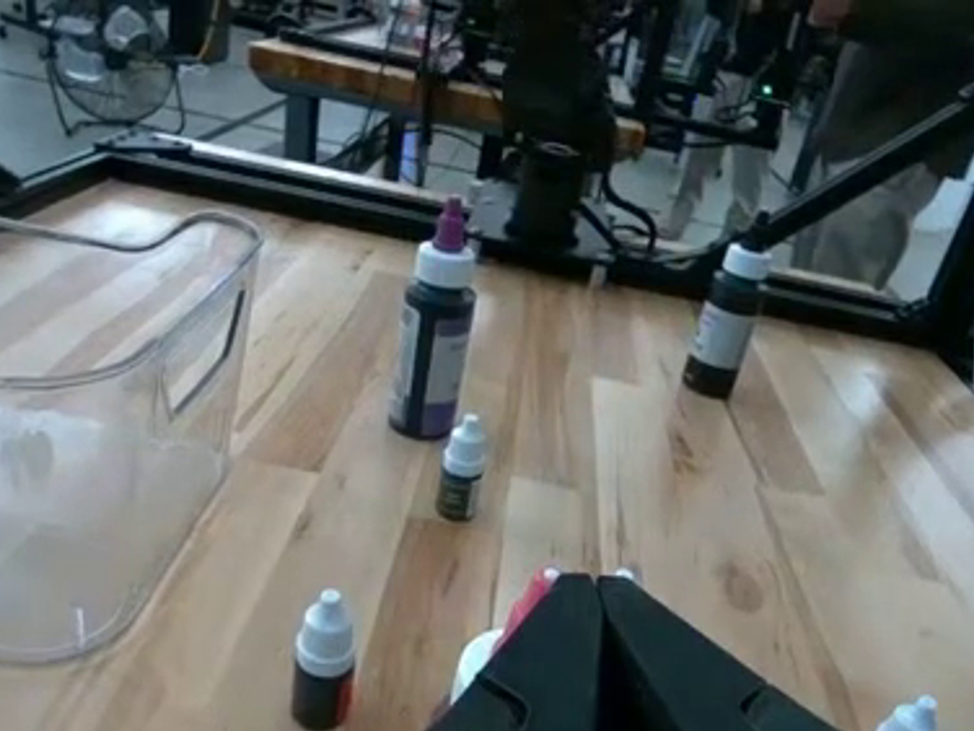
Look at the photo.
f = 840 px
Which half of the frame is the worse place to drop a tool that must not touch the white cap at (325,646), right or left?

left

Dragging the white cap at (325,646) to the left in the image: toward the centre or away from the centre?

away from the centre

